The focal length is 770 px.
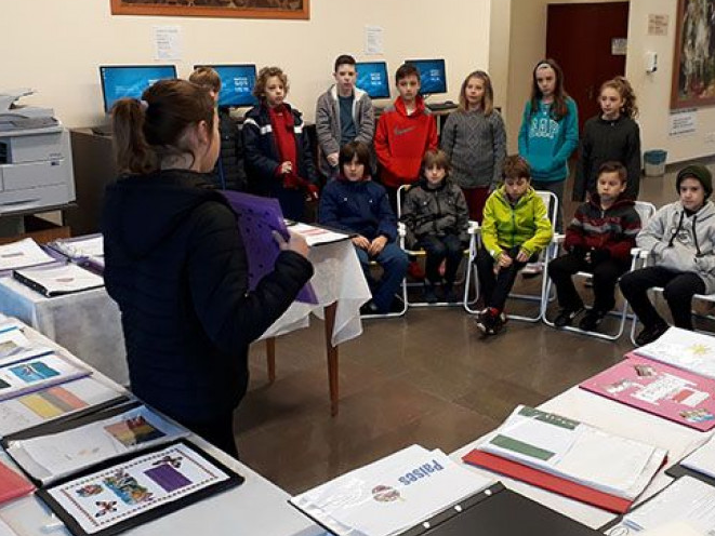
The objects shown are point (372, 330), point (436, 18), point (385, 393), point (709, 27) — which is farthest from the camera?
point (709, 27)

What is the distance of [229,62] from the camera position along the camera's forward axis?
17.1 feet

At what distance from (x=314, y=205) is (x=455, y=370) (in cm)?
207

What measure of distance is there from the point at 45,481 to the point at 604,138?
3.99 meters

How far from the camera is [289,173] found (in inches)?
198

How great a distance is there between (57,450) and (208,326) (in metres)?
0.37

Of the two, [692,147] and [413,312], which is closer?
[413,312]

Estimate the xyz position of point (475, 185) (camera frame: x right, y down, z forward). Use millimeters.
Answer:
(803, -564, 5209)

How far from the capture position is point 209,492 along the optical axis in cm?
143

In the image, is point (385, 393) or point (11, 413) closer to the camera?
point (11, 413)

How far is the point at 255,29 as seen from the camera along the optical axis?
5301 mm

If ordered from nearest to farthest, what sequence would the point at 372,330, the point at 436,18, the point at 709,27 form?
the point at 372,330, the point at 436,18, the point at 709,27

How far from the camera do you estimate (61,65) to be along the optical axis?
4.50 metres

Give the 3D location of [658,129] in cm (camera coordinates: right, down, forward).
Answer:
(357, -165, 894)

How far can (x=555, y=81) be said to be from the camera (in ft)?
16.0

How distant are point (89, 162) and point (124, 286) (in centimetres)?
292

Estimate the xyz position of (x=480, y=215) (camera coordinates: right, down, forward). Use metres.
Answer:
(0.86, -0.37, 5.34)

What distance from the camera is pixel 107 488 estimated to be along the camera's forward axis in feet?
4.72

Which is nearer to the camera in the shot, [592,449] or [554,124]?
[592,449]

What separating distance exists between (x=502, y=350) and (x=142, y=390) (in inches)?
98.3

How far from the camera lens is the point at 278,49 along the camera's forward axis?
544cm

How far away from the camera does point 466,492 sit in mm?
1371

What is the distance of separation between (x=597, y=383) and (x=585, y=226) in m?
2.49
